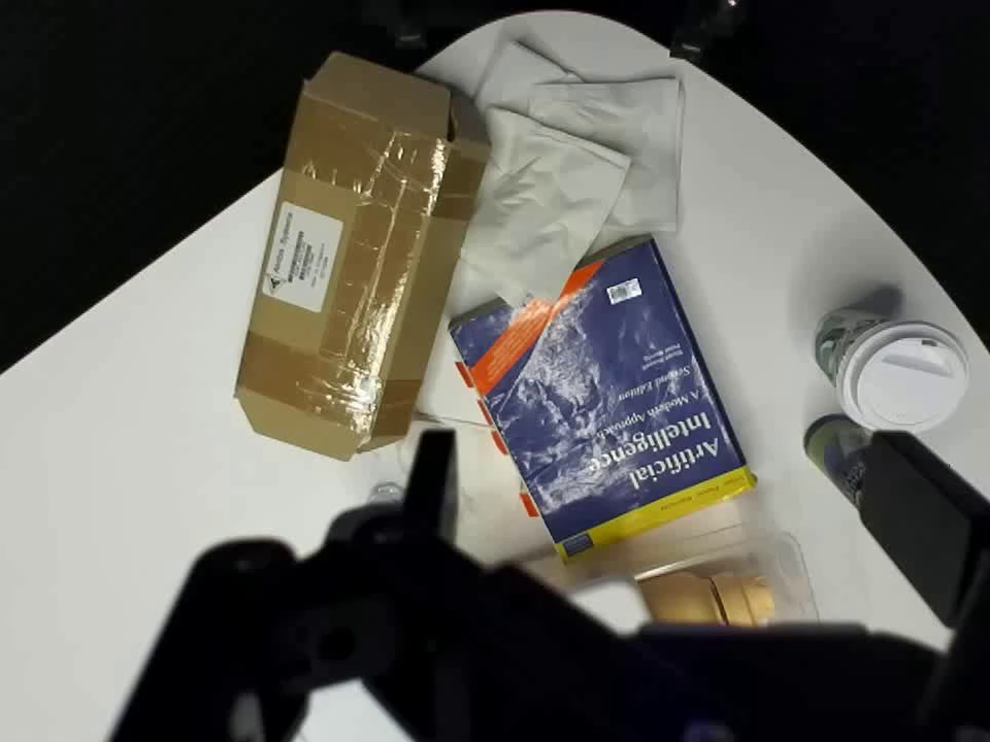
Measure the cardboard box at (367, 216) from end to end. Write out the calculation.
Physical size ≈ 31.3 cm
Edge pixels: (303, 446), (408, 75)
Size in the image = sqrt((408 - 303)^2 + (446 - 75)^2) = 386 px
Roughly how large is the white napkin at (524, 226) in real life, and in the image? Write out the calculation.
Physical size ≈ 13.9 cm
Edge pixels: (498, 295), (561, 130)
Size in the image = sqrt((561 - 498)^2 + (295 - 130)^2) = 177 px
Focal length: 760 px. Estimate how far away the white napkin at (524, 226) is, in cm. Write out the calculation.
Depth = focal length * physical size / size in the image = 760 * 13.9 / 177 = 59.7 cm
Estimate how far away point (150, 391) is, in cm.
68.2
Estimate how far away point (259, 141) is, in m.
1.373
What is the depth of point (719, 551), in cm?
72.2
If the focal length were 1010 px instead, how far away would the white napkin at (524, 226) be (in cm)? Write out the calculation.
Depth = focal length * physical size / size in the image = 1010 * 13.9 / 177 = 79.3 cm
